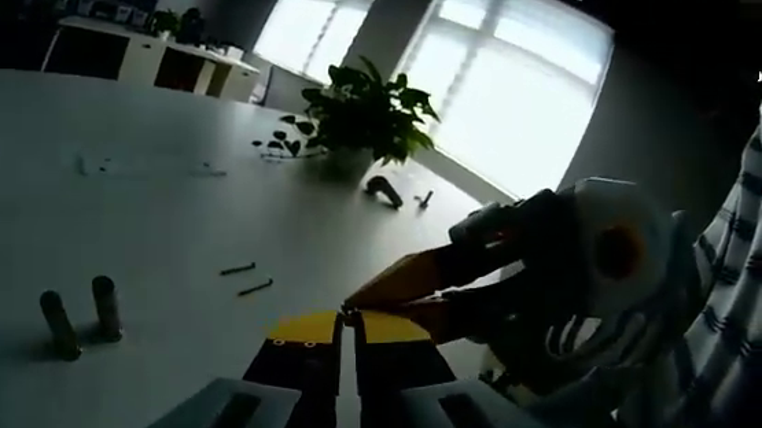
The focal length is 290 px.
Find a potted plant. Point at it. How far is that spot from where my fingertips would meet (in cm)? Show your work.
Where the fingertips would meet: at (351, 321), depth ~ 11.6 cm
Potted plant: at (364, 115), depth ~ 81.4 cm
Ahead = object depth - fingertip depth = 81.4 - 11.6 = 69.8 cm
Right of the fingertips ~ 5.6 cm
Down from the fingertips ~ -25.5 cm
Total distance = sqrt(ahead**2 + right**2 + down**2) = sqrt(69.8**2 + 5.6**2 + (-25.5)**2) = 74.5 cm
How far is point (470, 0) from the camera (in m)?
2.207
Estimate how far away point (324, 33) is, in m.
3.222
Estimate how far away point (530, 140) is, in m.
2.008
